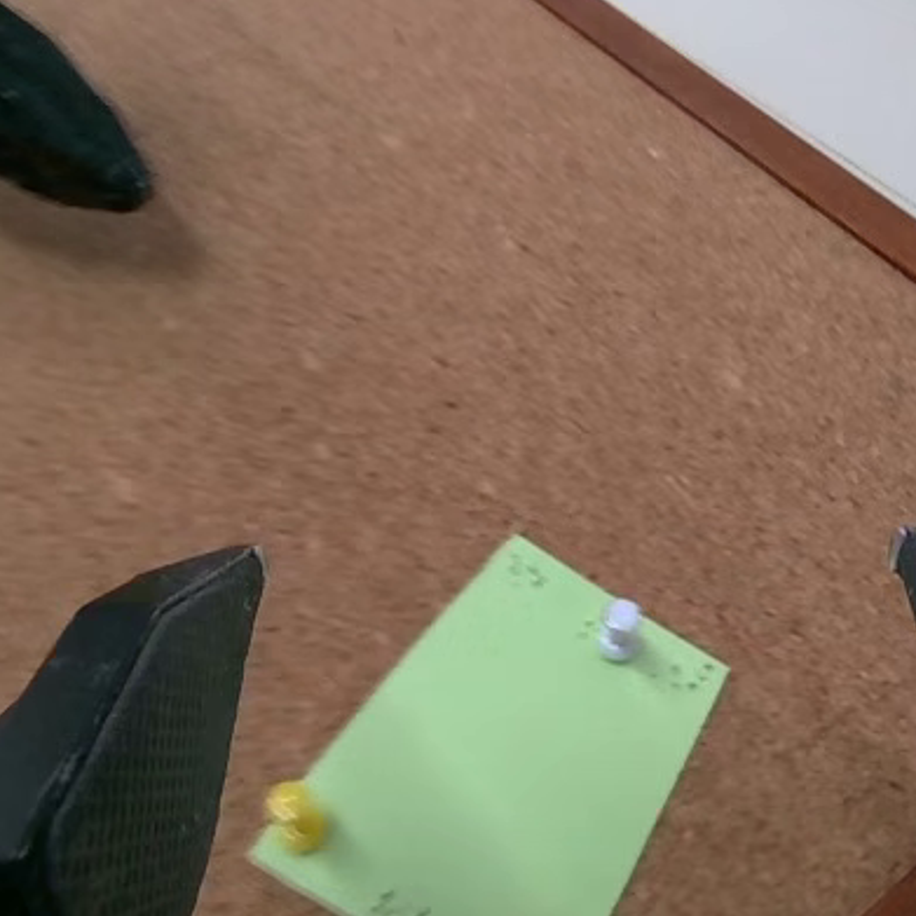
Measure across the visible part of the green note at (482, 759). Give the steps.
Physical size ≈ 5.2 cm
Edge pixels: (380, 688), (634, 865)
Size in pixels = √((634 − 380)² + (865 − 688)²) = 310 px
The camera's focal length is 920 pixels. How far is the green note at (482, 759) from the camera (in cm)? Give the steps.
Distance = focal length × physical size / size in pixels = 920 × 5.2 / 310 = 15.4 cm
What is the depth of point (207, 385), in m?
0.20
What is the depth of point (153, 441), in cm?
19.6
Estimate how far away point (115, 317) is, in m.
0.22
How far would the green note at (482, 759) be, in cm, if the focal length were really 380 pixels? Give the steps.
Distance = focal length × physical size / size in pixels = 380 × 5.2 / 310 = 6.4 cm
